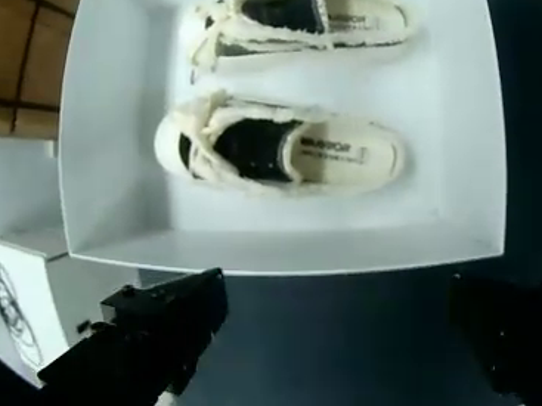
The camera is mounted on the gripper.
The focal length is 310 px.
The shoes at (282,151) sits 26.4 cm from the camera.
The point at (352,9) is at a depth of 28.0 cm.
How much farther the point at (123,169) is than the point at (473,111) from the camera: 13.6 cm.
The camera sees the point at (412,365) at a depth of 34.9 cm.
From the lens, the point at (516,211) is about 29.8 cm away.
